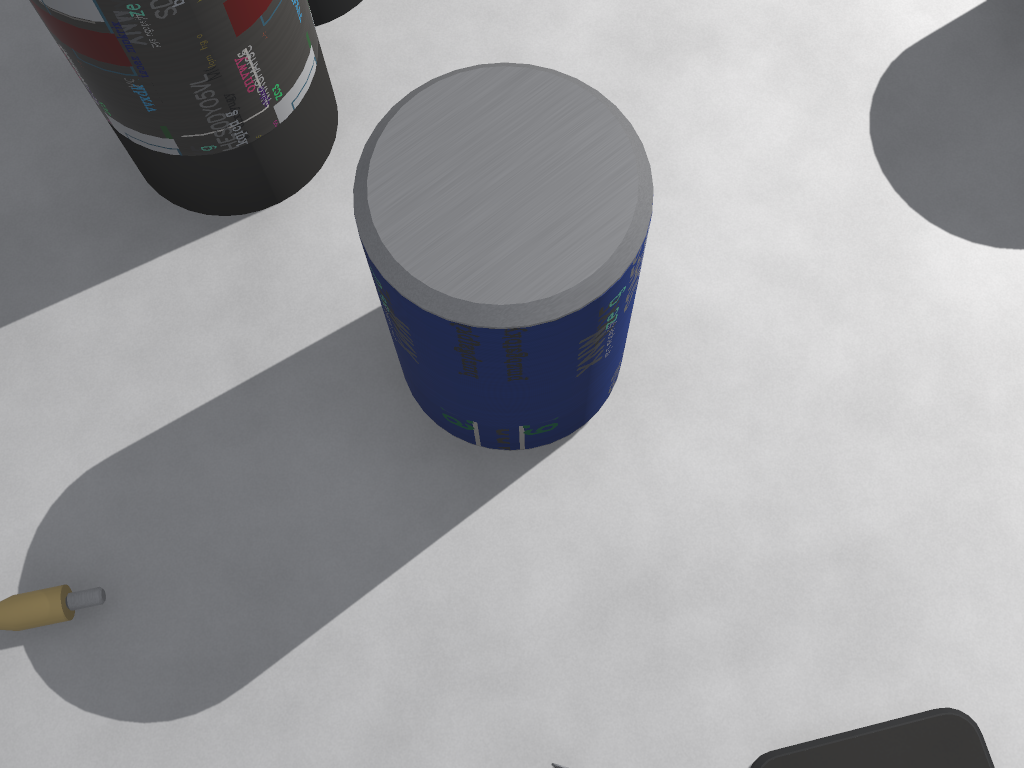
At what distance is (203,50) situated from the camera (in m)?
0.309

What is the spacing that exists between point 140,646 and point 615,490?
0.155 metres

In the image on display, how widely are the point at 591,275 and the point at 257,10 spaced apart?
0.132m

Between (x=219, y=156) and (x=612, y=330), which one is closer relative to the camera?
(x=612, y=330)

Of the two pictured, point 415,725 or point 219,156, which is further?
point 219,156

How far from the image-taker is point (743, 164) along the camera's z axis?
394mm

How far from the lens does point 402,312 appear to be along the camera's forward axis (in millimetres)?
276

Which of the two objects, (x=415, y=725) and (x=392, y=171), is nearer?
(x=392, y=171)

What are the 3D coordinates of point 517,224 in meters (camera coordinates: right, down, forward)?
(0.001, -0.038, 0.264)

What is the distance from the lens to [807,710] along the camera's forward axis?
330 mm

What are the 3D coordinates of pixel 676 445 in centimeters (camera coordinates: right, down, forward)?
(5.3, 2.0, 35.9)

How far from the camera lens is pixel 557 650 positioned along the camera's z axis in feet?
1.107

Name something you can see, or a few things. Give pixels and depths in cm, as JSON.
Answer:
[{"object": "plug", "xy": [46, 606], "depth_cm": 33.4}]

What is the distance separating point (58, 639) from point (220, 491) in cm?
6.6

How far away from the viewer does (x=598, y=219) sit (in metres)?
0.264

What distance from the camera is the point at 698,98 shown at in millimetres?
404

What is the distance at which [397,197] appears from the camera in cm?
26.7

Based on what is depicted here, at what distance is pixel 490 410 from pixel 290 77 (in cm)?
12.5
